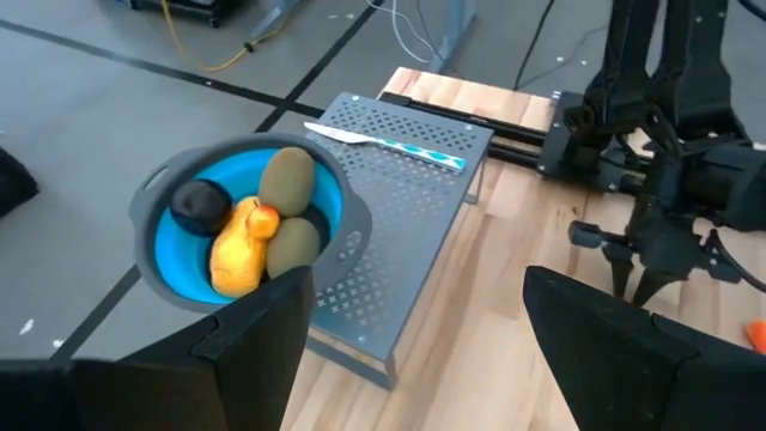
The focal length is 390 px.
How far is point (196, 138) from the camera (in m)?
2.034
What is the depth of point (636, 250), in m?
0.472
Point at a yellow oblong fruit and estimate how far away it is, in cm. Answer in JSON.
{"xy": [237, 259], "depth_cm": 35.8}
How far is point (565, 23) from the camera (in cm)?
233.5
